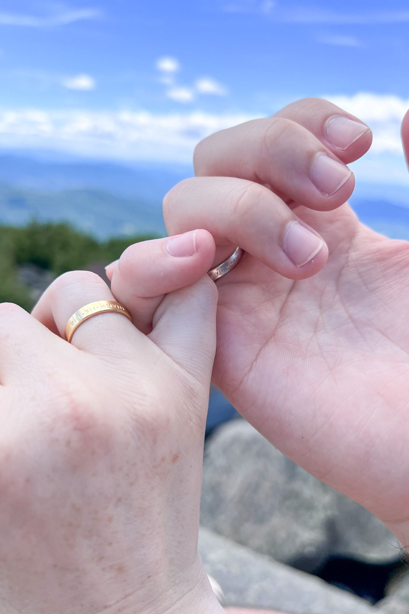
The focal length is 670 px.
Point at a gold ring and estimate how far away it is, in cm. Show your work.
Position in the image: (91, 312)
Endpoints: (65, 327), (120, 304)
Size in the image = sqrt((120 - 65)**2 + (327 - 304)**2) = 60 px
Real size ~ 1.8 cm
Depth = focal length * real size / size in the image = 670 * 1.8 / 60 = 20.1 cm
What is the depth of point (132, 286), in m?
0.21
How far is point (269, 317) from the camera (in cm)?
24.2
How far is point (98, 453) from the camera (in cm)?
17.6
